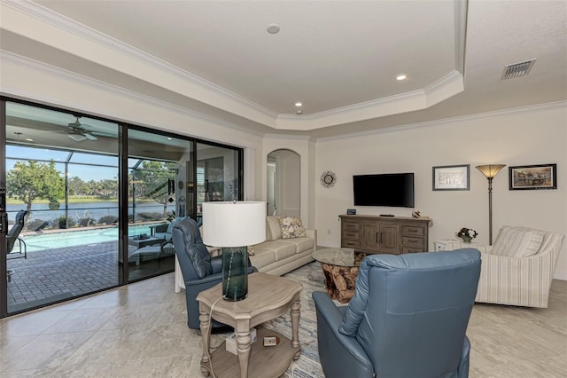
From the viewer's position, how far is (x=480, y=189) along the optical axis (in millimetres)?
4457

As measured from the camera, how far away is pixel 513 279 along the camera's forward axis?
279cm

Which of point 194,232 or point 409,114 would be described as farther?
point 409,114

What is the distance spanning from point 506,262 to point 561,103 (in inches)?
116

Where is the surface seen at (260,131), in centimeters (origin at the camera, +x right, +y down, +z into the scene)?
(-50, -126, 556)

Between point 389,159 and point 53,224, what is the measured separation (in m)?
5.71

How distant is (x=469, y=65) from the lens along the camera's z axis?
2742 millimetres

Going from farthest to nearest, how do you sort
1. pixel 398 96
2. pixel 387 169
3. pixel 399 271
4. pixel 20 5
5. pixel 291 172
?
1. pixel 291 172
2. pixel 387 169
3. pixel 398 96
4. pixel 20 5
5. pixel 399 271

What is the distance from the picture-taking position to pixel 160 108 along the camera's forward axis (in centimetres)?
382

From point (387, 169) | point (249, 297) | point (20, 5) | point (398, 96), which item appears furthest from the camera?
point (387, 169)

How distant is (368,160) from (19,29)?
5.46m

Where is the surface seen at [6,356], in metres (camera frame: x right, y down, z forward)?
(-2.26, 1.36, 2.06)

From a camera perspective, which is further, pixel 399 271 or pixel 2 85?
pixel 2 85

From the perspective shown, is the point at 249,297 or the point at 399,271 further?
the point at 249,297

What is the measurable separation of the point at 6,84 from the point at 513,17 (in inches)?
181

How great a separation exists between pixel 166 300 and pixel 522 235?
14.2 ft

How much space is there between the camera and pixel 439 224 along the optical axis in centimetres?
482

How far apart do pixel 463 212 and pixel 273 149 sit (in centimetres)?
400

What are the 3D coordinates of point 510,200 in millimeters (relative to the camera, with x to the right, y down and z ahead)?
(3805, 200, 4230)

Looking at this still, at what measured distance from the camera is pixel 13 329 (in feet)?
8.05

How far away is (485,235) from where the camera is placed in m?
4.41

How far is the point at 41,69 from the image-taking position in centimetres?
271

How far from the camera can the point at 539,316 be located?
8.94 ft
